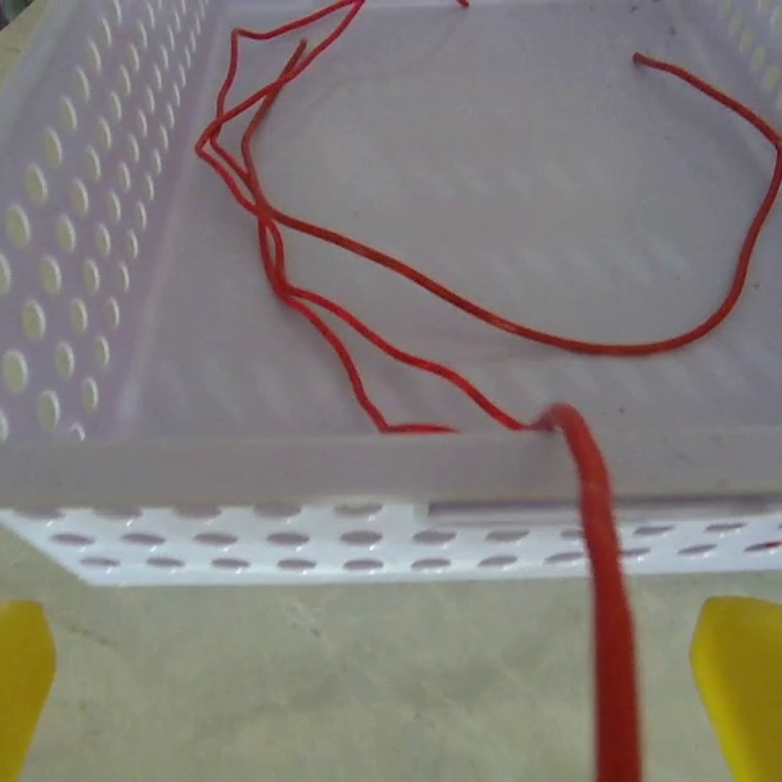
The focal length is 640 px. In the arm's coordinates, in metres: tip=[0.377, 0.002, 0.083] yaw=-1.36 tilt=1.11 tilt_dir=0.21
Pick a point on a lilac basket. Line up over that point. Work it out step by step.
Lilac basket: pixel (181, 473)
Where the gripper would land: (370, 723)
Offset right in the picture ≈ -0.027 m
Offset up in the picture ≈ 0.018 m
Picture right, in the arm's axes = (cos(yaw), sin(yaw)) = (cos(-1.36), sin(-1.36)) = (0.209, -0.978)
Picture up, in the arm's axes = (-sin(yaw), cos(yaw)) = (0.978, 0.209)
Move = offset right × picture right + offset up × picture up = -0.027 × (0.209, -0.978) + 0.018 × (0.978, 0.209) = (0.012, 0.030) m
Goal = tip + move = (0.377, 0.002) + (0.012, 0.030) = (0.389, 0.032) m
Length of the move = √(0.012² + 0.030²) = 0.032 m
Already lined up (within 0.02 m)? 0.032 ≥ 0.02, so no
